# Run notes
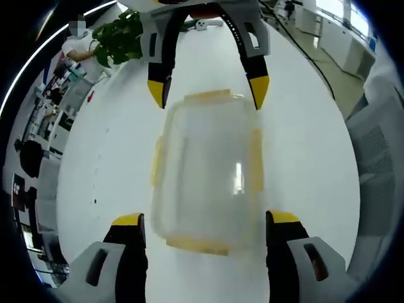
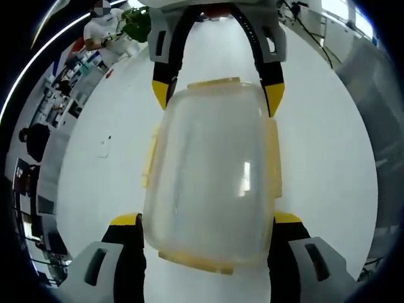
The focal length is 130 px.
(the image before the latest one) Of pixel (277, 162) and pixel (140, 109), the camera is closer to pixel (277, 162).
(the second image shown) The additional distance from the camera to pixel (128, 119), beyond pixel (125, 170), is 57 mm.
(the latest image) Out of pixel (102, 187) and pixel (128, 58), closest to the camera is pixel (102, 187).
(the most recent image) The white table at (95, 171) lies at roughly 259 mm from the camera.
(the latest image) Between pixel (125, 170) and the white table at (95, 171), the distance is 140 mm.
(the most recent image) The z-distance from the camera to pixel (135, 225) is 75 mm.
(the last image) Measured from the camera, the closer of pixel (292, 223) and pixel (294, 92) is pixel (292, 223).
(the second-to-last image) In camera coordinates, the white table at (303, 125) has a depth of 183 mm.
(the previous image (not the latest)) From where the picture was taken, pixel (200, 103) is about 254 mm away.
